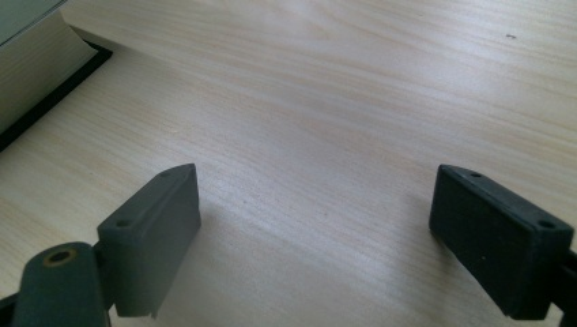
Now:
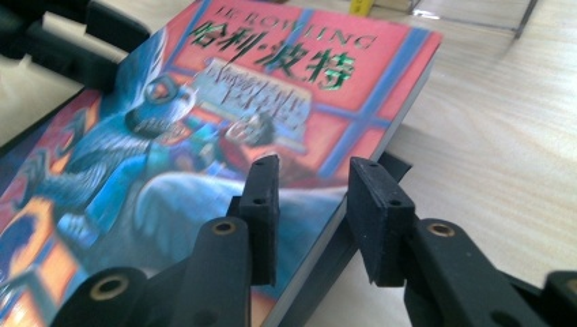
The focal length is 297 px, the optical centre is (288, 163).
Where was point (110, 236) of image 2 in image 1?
out of view
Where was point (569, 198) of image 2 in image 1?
[283, 41]
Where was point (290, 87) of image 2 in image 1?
out of view
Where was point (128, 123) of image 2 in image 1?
out of view
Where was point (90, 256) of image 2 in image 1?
out of view
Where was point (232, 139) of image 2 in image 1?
out of view
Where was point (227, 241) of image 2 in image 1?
on the gripper
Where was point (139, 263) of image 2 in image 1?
out of view
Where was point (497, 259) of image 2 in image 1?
[202, 98]
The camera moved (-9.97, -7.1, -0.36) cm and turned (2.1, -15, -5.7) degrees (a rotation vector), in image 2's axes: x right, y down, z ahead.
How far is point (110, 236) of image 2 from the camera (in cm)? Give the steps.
Match in image 1: out of view, so can't triangulate
Depth by eye ≈ 11.1 cm
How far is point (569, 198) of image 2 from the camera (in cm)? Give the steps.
Match in image 1: (283, 41)
Lens distortion: small
Corrected for the turn = (283, 41) rotated by (-2.1, 15, 5.7) degrees = (374, 54)
Disparity in x = 374 - 569 = -195 px
Pixels from centre = 374 - 288 = 86 px
Depth = (focal length × move right - pixels from centre × move ahead) / disparity = (297 × (-9.97) - 86 × (-0.36)) / (-195) = (-2961.09 - (-30.96)) / (-195) = -2930.13 / (-195) = 15.0 cm
